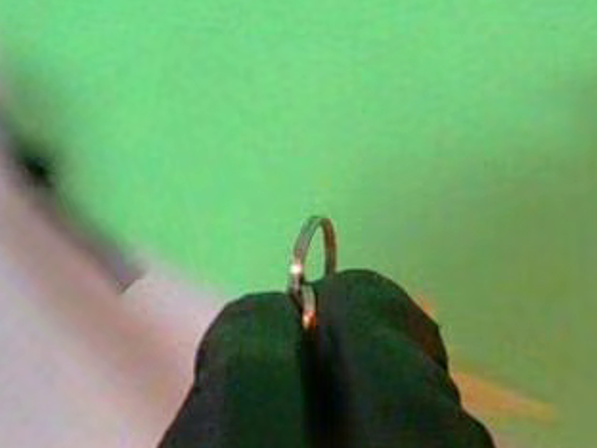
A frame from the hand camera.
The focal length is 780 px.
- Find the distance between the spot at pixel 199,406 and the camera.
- 0.069m.
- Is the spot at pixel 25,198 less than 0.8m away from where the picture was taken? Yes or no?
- Yes.
